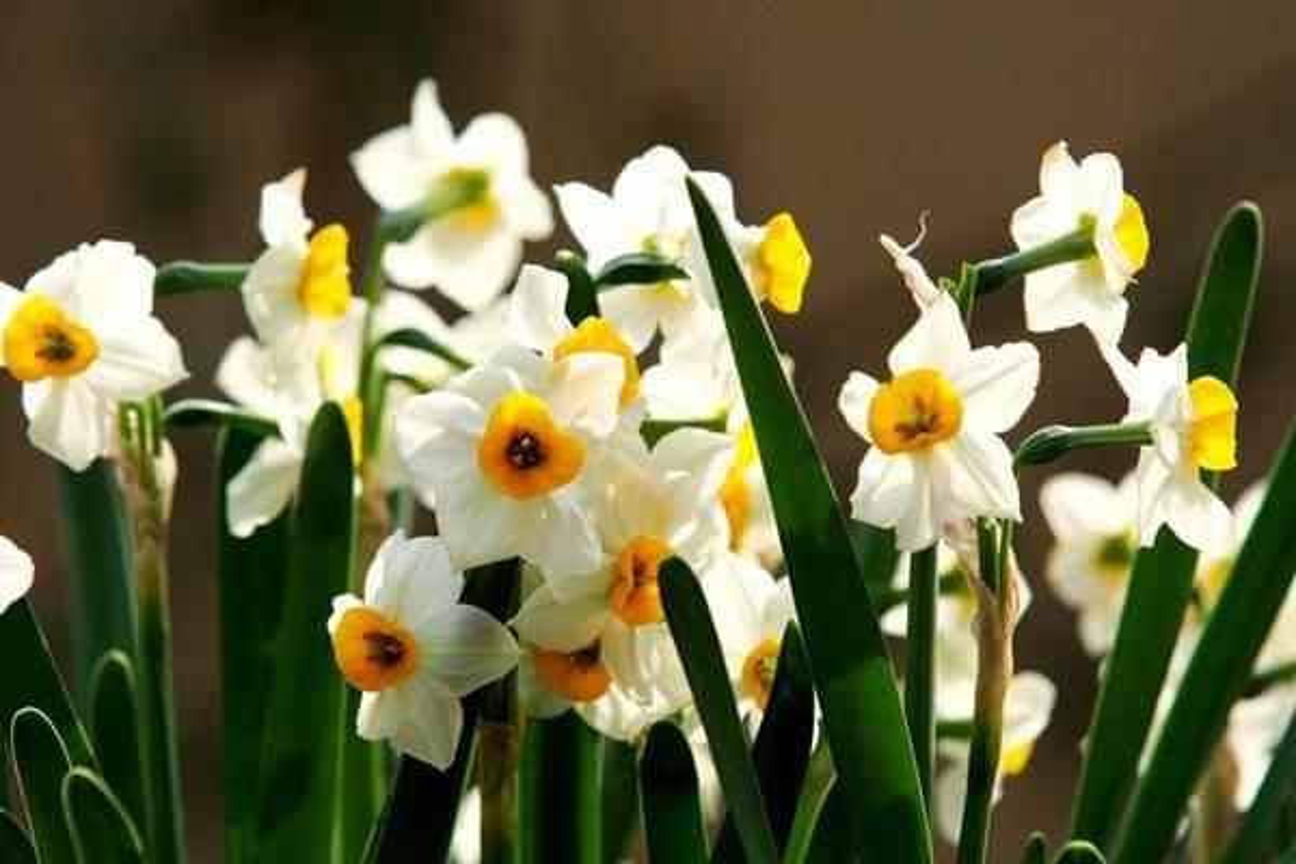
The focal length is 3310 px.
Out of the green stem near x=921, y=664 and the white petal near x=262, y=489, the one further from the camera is the white petal.
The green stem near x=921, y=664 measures 0.4 cm across.
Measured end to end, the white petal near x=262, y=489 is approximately 1.9 cm.
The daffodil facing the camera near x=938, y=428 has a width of 3.8 cm.
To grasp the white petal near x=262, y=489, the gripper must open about 1.1 cm.
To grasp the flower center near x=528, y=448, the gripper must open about 1.6 cm.
